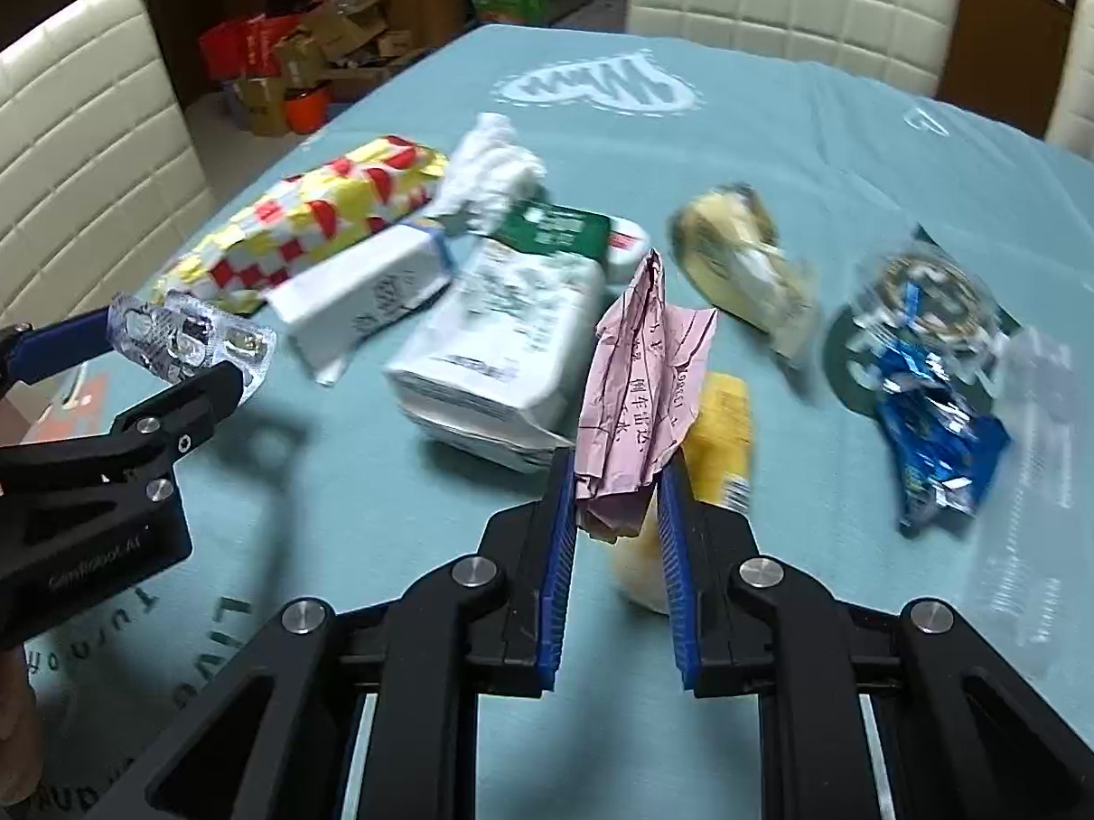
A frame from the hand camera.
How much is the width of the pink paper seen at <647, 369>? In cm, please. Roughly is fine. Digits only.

3

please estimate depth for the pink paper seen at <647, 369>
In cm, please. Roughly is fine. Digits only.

12

